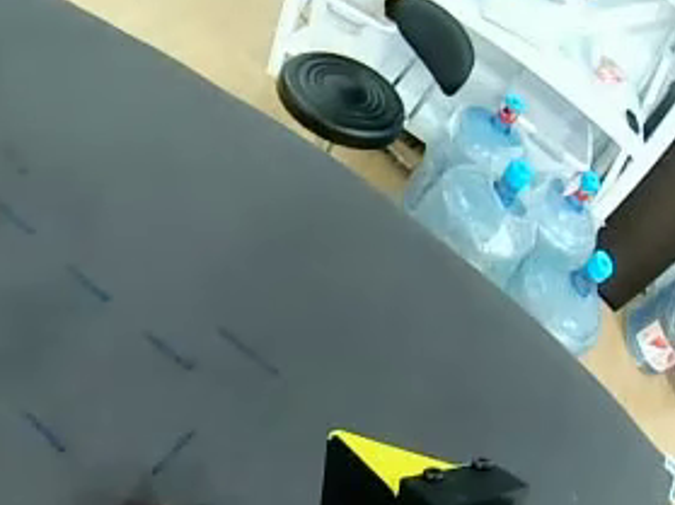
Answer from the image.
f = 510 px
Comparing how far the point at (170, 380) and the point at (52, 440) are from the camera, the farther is the point at (170, 380).
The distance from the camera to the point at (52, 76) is 36.9 centimetres.
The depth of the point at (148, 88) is 39.7 centimetres.
